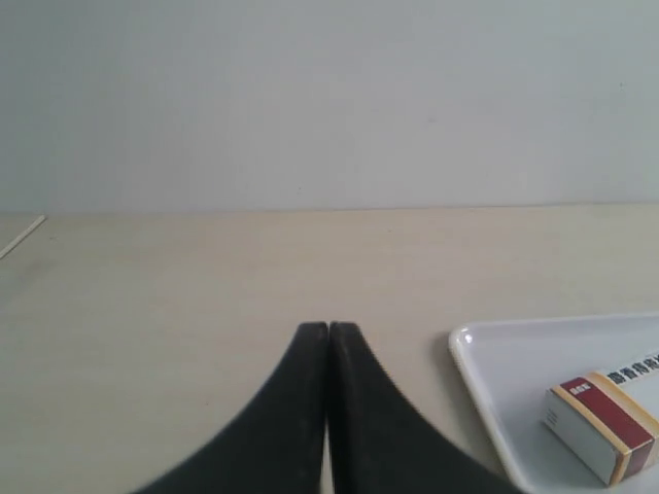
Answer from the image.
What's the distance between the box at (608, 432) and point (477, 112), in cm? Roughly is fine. 44
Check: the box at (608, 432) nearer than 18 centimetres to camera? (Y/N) N
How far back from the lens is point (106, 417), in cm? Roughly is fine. 40
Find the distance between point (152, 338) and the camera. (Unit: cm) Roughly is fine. 48
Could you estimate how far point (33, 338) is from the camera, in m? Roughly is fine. 0.49
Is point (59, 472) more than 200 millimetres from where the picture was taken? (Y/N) Y
